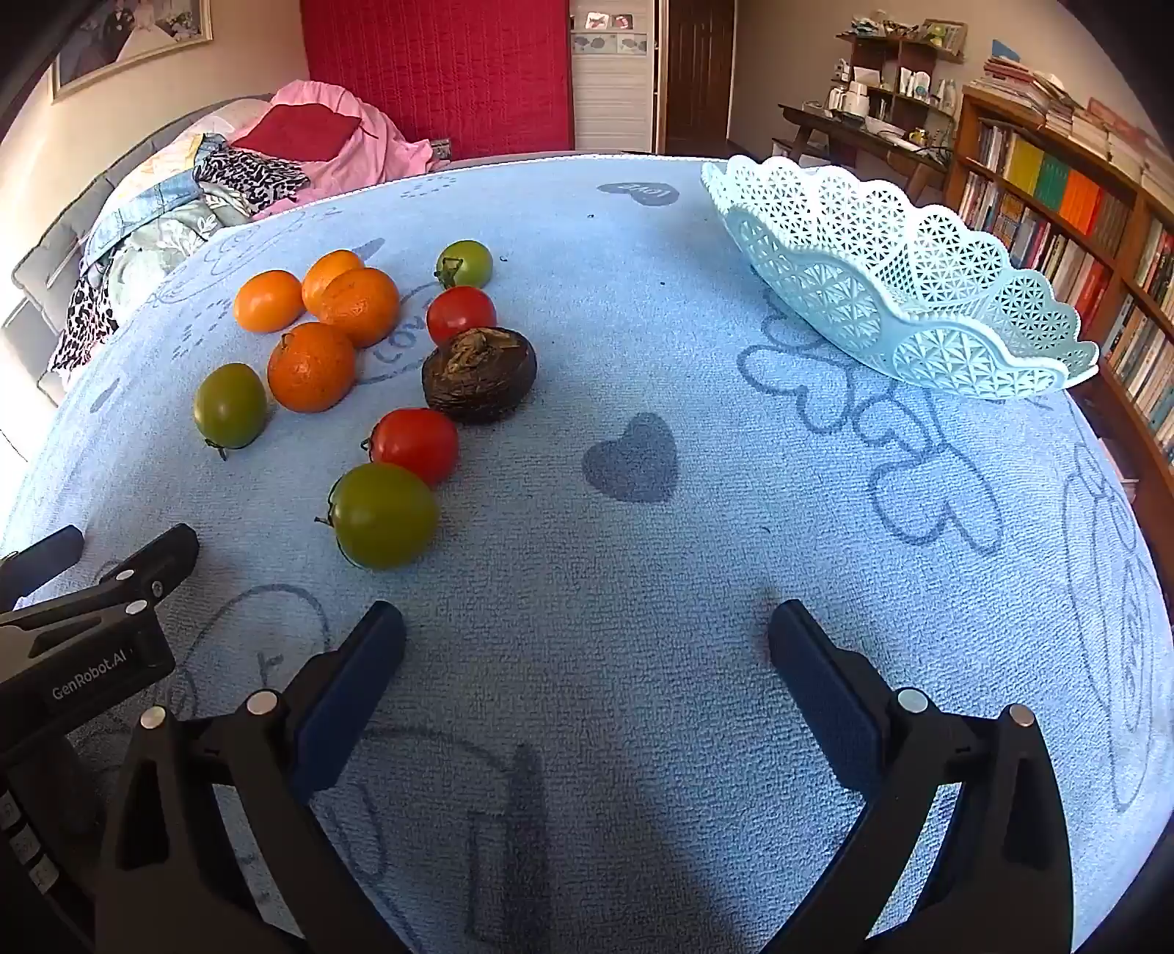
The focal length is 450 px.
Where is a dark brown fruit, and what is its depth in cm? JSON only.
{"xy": [478, 376], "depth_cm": 14.2}
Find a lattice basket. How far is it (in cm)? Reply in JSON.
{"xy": [919, 296], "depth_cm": 20.0}
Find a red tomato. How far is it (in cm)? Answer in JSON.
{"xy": [458, 310], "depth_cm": 16.3}
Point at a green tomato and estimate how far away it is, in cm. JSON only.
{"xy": [385, 511], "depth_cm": 10.6}
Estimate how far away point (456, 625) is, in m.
0.111
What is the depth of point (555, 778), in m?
0.088
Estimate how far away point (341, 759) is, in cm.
6.6
